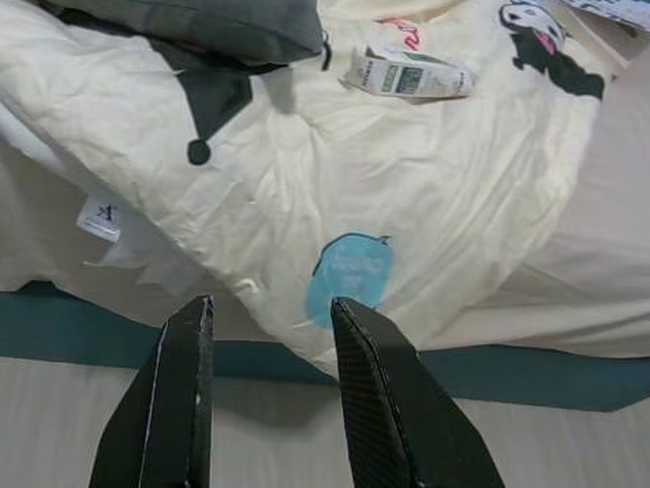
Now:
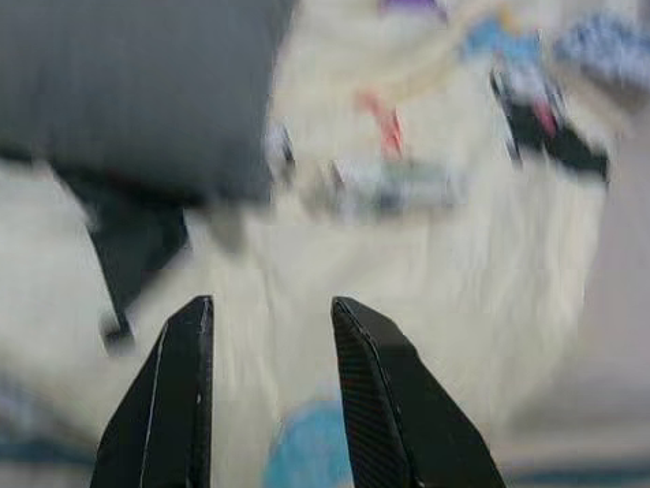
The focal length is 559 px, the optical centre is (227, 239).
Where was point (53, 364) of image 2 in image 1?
[149, 177]
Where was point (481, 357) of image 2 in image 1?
[486, 210]
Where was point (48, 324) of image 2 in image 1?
[147, 145]
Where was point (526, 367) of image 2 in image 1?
[524, 225]
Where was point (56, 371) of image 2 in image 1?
[151, 183]
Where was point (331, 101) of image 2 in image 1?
[363, 17]
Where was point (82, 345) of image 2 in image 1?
[171, 164]
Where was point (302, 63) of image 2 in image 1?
out of view
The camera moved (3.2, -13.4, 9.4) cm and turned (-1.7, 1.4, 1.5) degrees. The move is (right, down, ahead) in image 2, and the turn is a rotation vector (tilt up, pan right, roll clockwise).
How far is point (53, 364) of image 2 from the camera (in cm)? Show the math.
Match in image 1: (149, 177)
Lens distortion: small
Without the rotation = (149, 177) rotated by (1.7, -1.4, -1.5) degrees = (133, 162)
Parallax in y = 162 − 364 = -202 px
Pixels from centre = 162 − 239 = -77 px
Depth = (focal length × move down − pixels from centre × move ahead) / parallax = (559 × (-13.4) − (-77) × 9.4) / (-202) = (-7490.6 − (-723.8)) / (-202) = -6766.8 / (-202) = 33.5 cm
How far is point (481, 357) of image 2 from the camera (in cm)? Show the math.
Match in image 1: (486, 210)
Lens distortion: small
Without the rotation = (486, 210) rotated by (1.7, -1.4, -1.5) degrees = (469, 187)
Parallax in y = 187 − 357 = -170 px
Pixels from centre = 187 − 239 = -52 px
Depth = (focal length × move down − pixels from centre × move ahead) / parallax = (559 × (-13.4) − (-52) × 9.4) / (-170) = (-7490.6 − (-488.8)) / (-170) = -7001.8 / (-170) = 41.2 cm
